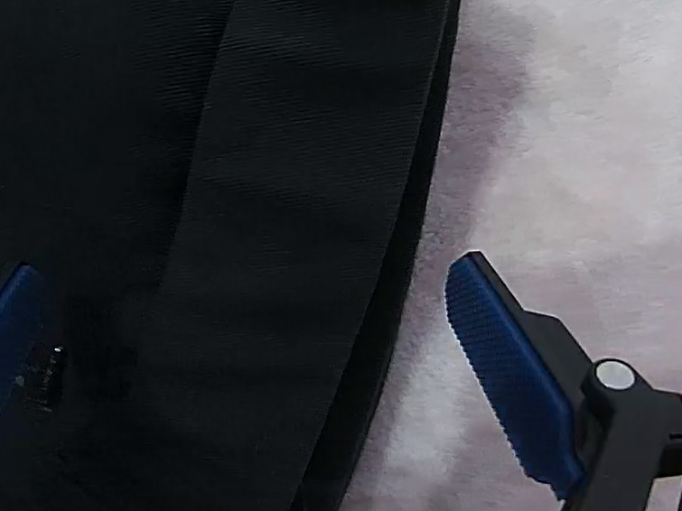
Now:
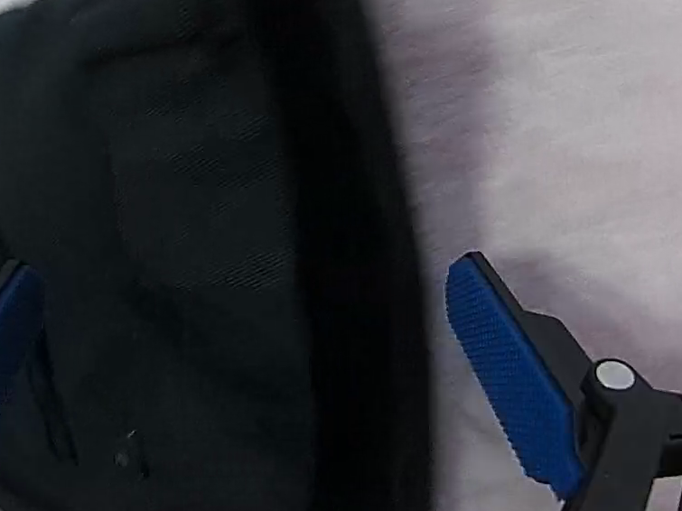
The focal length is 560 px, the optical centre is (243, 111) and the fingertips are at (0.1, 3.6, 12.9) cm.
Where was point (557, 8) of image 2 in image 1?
[583, 74]
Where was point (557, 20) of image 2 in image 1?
[580, 83]
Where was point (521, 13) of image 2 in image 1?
[555, 66]
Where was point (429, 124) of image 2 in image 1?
[452, 123]
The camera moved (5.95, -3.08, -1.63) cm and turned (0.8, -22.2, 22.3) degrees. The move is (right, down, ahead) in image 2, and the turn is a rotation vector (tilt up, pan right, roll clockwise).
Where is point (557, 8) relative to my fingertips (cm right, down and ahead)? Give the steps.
Match in image 1: (583, 74)
Lens distortion: too large to triangulate
Estimated depth ≈ 10.9 cm
Right of the camera ≈ 7.0 cm
Down from the camera ≈ -2.3 cm
From the fingertips = (right, down, depth) − fingertips = (7.0, -2.3, 10.9) − (0.1, 3.6, 12.9) = (6.9, -5.9, -2.0) cm
Between the fingers? no
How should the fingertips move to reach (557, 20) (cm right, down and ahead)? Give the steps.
Match in image 1: (580, 83)
Lens distortion: too large to triangulate
Estimated depth ≈ 11.0 cm
Right of the camera ≈ 7.1 cm
Down from the camera ≈ -2.0 cm
From the fingertips = (right, down, depth) − fingertips = (7.1, -2.0, 11.0) − (0.1, 3.6, 12.9) = (7.0, -5.6, -1.9) cm
Between the fingers? no
